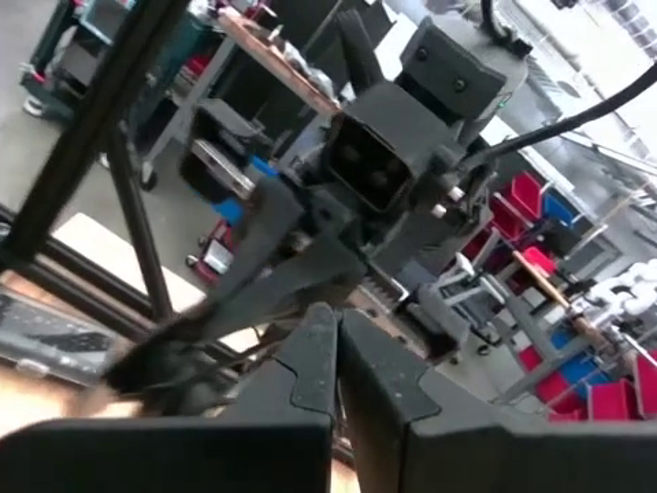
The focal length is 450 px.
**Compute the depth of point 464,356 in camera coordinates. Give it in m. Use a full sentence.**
Point 464,356 has a depth from the camera of 3.883m.

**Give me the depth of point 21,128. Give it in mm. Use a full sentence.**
The distance from the camera to point 21,128 is 1946mm.

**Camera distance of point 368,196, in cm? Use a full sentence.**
Point 368,196 lies at roughly 22.6cm from the camera.

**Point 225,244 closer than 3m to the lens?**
Yes

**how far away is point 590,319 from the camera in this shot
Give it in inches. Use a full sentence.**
From where the picture was taken, point 590,319 is about 124.1in away.

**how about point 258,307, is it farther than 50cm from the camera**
No

